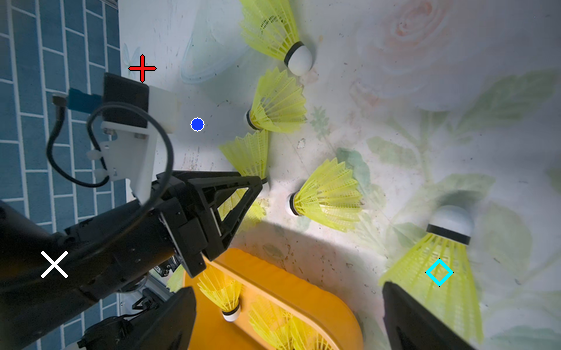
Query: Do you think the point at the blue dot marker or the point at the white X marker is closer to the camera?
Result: The point at the white X marker
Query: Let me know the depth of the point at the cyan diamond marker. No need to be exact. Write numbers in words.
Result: Fourteen centimetres
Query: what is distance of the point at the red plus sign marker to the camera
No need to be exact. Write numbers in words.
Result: Forty-six centimetres
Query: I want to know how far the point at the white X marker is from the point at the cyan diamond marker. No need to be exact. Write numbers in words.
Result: Twenty-five centimetres
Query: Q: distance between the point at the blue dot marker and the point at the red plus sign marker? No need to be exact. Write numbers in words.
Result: Twenty-six centimetres
